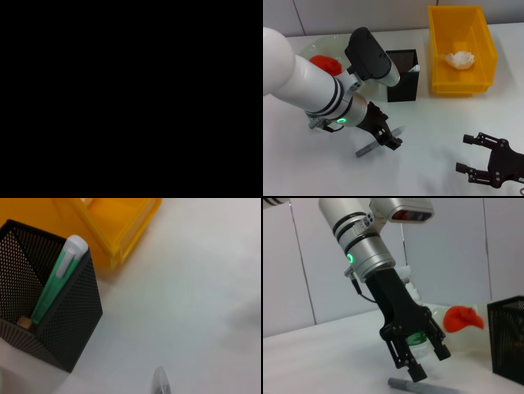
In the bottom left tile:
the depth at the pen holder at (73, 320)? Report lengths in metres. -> Roughly 0.200 m
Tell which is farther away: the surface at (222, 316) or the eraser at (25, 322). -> The surface at (222, 316)
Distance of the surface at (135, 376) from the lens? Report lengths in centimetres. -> Roughly 24.1 cm
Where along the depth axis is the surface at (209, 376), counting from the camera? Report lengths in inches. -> Roughly 9.5 in
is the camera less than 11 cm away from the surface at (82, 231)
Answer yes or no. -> No
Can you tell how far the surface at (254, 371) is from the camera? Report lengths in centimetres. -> Roughly 24.4 cm
